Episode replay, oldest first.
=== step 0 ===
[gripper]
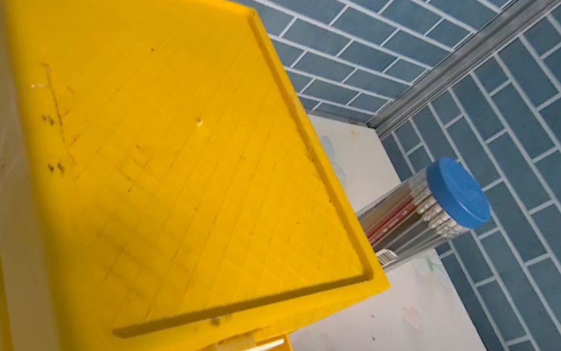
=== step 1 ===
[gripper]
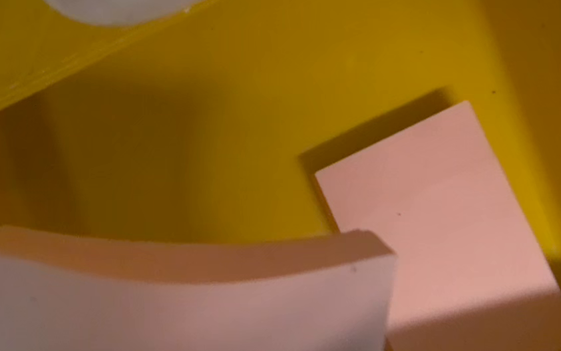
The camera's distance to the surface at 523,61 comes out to 6.2 inches.
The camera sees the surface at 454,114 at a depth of 6.4 inches.
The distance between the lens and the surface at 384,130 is 6.6 inches.
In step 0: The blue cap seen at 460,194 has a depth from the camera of 17.9 inches.
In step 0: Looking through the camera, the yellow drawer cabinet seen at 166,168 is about 7.9 inches away.
